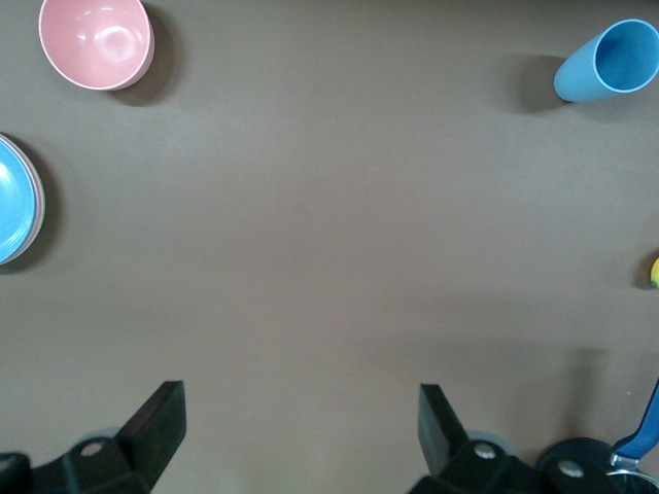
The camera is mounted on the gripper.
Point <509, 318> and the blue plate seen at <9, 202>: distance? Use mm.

Around 742mm.

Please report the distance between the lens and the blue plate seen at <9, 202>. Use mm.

Around 558mm.

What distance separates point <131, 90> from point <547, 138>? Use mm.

Around 582mm.

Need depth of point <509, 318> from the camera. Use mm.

Around 594mm.

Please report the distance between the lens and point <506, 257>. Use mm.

Around 580mm.

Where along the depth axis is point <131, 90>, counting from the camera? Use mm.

Around 545mm.

